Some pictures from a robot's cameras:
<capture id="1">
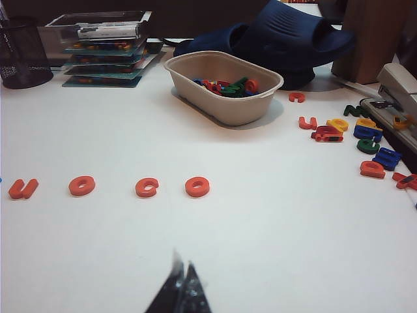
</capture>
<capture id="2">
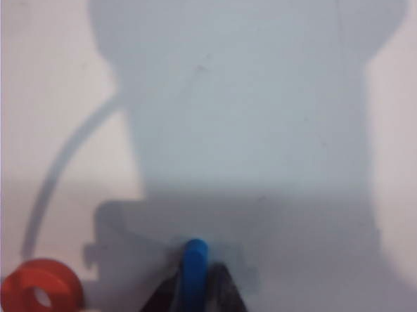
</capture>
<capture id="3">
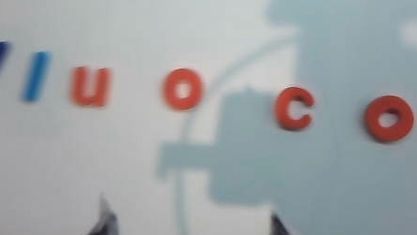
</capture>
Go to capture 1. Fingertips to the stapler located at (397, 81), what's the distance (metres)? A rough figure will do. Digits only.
0.39
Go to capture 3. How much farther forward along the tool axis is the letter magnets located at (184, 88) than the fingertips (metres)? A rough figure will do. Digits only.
0.15
